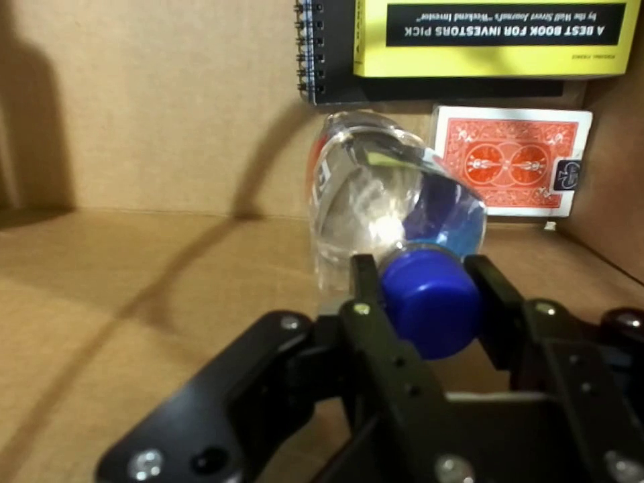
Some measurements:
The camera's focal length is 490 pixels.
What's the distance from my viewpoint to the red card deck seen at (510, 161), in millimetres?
about 284 mm
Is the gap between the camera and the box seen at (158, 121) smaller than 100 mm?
no
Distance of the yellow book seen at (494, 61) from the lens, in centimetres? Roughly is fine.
about 25 cm
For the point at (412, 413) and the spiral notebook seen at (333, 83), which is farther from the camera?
the spiral notebook seen at (333, 83)
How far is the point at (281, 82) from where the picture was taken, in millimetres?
about 275 mm
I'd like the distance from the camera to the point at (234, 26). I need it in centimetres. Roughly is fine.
about 26 cm
